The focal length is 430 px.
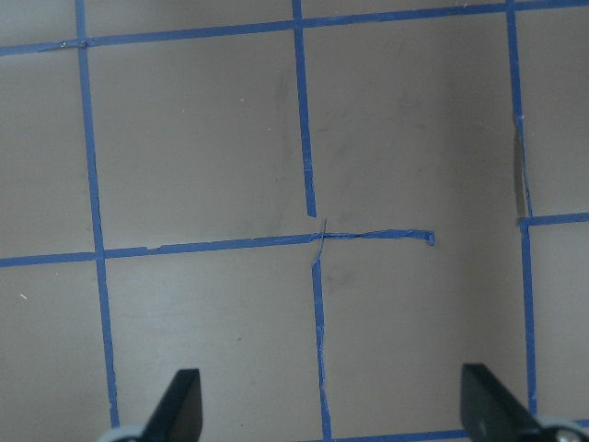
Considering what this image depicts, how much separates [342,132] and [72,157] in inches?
12.14

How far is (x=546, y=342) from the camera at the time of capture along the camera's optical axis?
1.626ft

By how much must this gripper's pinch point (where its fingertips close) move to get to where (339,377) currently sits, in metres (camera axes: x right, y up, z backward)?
(0.039, -0.124, -0.341)

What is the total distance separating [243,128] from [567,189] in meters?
0.373

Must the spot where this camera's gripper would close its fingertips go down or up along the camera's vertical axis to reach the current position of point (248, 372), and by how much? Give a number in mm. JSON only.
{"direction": "down", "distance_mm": 119}

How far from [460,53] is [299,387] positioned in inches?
16.59

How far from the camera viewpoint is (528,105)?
0.476 metres

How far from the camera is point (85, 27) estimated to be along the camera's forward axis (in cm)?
47.4

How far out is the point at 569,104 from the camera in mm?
475

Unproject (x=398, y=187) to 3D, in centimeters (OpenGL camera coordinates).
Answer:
(11.6, 4.0, -48.5)

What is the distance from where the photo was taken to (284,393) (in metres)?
0.504

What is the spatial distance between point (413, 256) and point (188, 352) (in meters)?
0.285

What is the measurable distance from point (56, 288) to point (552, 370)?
58.8 centimetres

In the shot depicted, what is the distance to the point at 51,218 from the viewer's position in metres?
0.492

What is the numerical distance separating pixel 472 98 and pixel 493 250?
0.568 feet

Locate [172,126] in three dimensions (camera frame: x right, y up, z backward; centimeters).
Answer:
(-13.9, 10.8, -48.2)

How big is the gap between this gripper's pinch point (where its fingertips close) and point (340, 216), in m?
0.336

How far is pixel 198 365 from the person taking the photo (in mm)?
503

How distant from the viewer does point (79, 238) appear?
1.618 feet

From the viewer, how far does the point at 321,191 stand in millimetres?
486

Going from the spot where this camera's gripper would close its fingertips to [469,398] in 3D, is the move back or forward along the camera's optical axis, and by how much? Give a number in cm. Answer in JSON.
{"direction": "back", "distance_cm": 2.2}

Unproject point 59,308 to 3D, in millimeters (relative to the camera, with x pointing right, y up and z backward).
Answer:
(-277, -101, -500)
